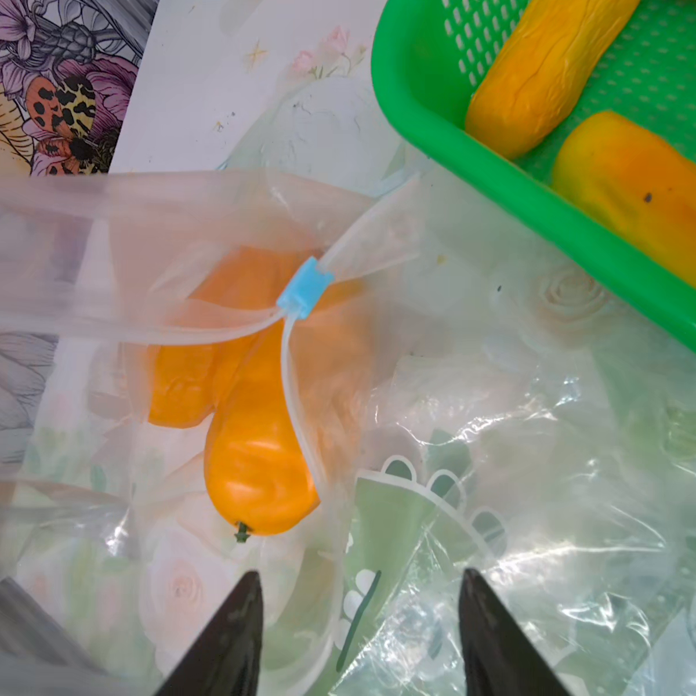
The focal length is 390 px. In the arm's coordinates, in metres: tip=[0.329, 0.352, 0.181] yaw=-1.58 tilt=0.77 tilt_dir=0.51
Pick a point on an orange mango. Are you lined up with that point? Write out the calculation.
Orange mango: at (258, 459)
Spot straight below the gripper: (475, 502)
Error right in the picture ≈ -0.076 m
Error up in the picture ≈ 0.025 m
Picture right, in the arm's axes = (cos(yaw), sin(yaw)) = (cos(-1.58), sin(-1.58)) = (-0.009, -1.000)
Picture up, in the arm's axes = (-sin(yaw), cos(yaw)) = (1.000, -0.009)
Move = error right · picture right + error up · picture up = -0.076 · (-0.009, -1.000) + 0.025 · (1.000, -0.009) = (0.026, 0.076) m
Target = tip + move = (0.329, 0.352) + (0.026, 0.076) = (0.355, 0.428) m
Length of the move = √(0.026² + 0.076²) = 0.080 m
Lined up (within 0.02 m)? 0.080 ≥ 0.02, so no
